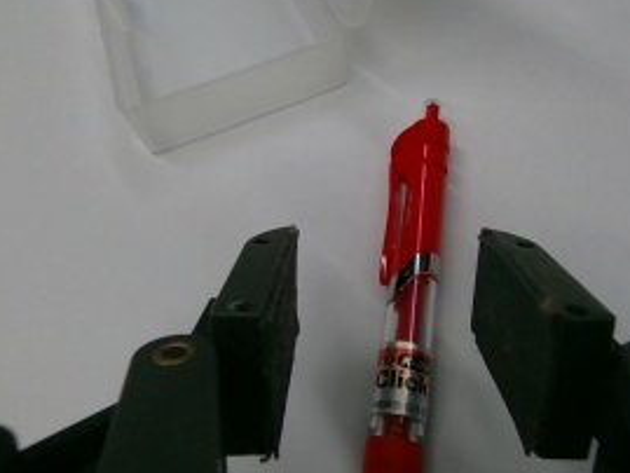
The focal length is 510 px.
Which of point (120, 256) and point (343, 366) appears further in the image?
point (120, 256)

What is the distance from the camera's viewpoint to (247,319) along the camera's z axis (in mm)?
69

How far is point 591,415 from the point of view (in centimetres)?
6.9

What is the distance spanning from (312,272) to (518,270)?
0.213 ft

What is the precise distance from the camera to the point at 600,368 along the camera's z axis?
66 mm

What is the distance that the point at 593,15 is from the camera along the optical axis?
0.169 meters

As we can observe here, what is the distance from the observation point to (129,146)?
170mm

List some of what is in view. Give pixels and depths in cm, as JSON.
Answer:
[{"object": "red click pen", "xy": [411, 300], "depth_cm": 11.5}]

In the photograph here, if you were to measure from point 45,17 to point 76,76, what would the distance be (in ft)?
0.155

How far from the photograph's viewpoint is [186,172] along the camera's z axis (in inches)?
6.30

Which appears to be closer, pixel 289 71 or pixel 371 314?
pixel 371 314

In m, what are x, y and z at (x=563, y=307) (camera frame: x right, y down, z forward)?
(0.034, 0.010, 0.067)

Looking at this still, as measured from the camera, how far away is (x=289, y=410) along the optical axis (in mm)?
117

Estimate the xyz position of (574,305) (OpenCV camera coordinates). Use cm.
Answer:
(3.6, 0.9, 6.8)

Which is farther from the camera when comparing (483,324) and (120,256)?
(120,256)

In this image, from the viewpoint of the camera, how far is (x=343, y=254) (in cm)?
13.6

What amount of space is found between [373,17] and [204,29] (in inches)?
2.57

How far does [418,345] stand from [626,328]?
5.0cm
